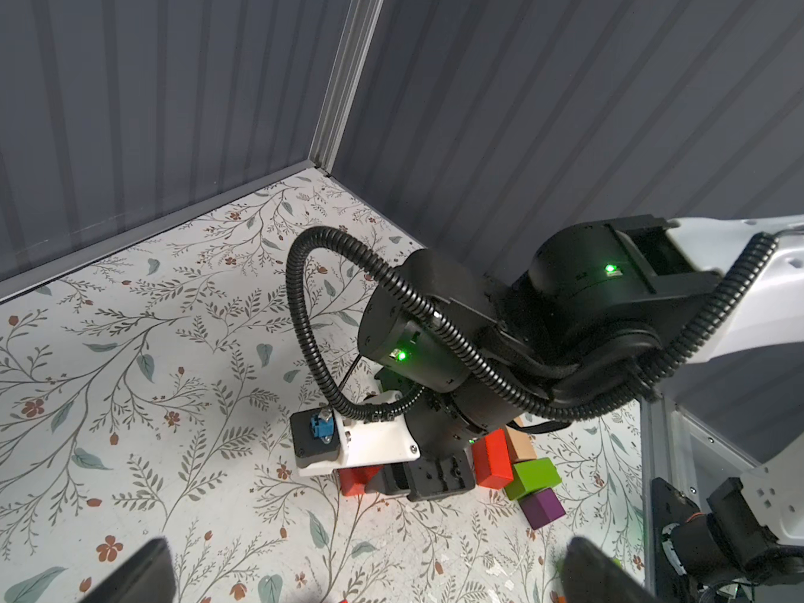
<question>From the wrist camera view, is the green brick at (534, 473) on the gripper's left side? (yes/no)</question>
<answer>No</answer>
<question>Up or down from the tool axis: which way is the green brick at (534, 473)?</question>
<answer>Down</answer>
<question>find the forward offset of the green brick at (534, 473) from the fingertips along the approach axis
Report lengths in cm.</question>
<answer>27.3 cm</answer>
